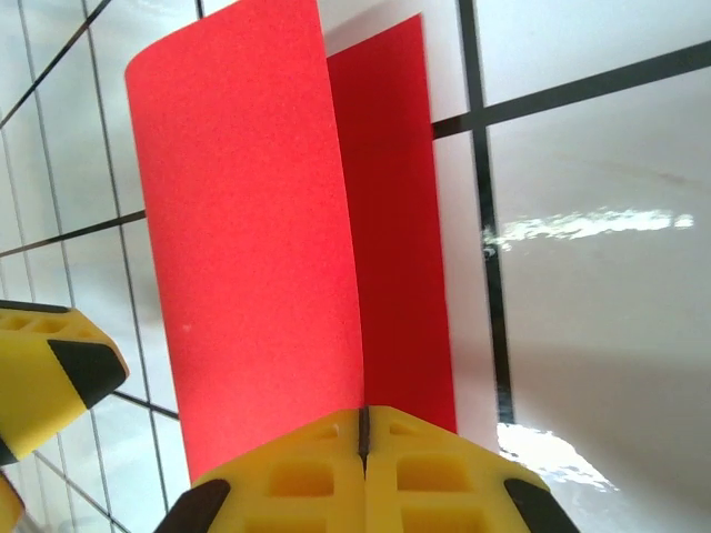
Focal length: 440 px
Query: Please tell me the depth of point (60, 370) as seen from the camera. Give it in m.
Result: I'd say 0.149 m.
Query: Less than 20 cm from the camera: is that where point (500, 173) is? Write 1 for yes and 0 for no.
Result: 1
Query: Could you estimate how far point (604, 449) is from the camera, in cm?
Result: It's 8.9 cm away.
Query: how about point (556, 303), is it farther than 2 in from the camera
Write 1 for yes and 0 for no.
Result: 1
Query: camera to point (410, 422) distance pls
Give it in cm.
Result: That's 8.1 cm.
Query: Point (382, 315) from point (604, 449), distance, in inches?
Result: Straight line: 2.3 in.
